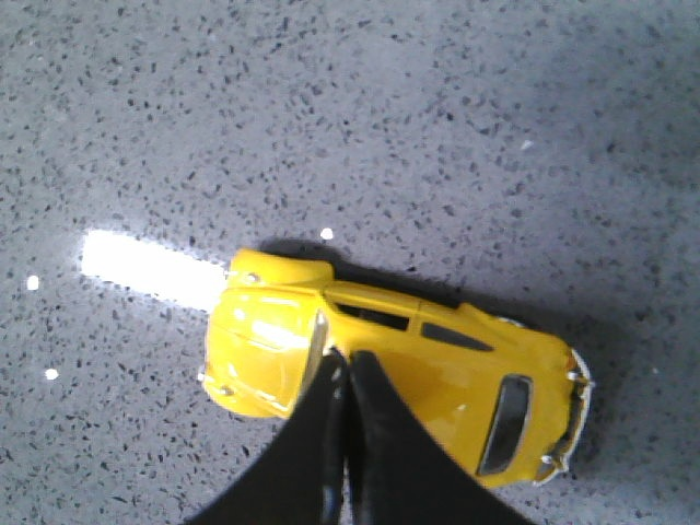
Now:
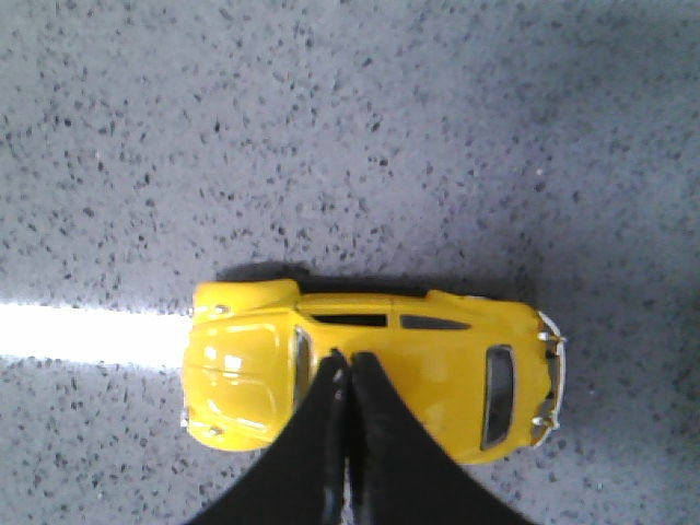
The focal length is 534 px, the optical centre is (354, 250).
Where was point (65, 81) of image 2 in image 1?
[460, 72]
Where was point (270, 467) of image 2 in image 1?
on the gripper
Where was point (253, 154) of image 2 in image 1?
[641, 181]
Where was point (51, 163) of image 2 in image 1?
[425, 153]
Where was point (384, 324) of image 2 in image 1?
moved
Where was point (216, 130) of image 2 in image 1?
[607, 148]
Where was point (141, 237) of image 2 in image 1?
[497, 245]
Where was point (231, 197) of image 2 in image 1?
[604, 221]
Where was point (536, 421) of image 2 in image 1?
moved
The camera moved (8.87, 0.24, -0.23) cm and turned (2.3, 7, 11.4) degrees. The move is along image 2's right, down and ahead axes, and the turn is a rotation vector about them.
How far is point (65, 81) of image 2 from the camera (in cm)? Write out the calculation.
In image 1: (460, 72)
Lens distortion: small
Corrected for the turn = (460, 72) rotated by (-2.3, -7, -11.4) degrees = (359, 87)
Disparity in x = 359 - 65 = 294 px
Pixels from centre = 359 - 354 = 5 px
Depth = (focal length * move right - pixels from centre * move ahead) / disparity = (534 * 8.87 - 5 * (-0.23)) / 294 = (4736.58 - (-1.15)) / 294 = 4737.73 / 294 = 16.1 cm
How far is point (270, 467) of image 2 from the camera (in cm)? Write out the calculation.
In image 1: it moves with the camera, so can't triangulate
Depth ≈ 7.5 cm
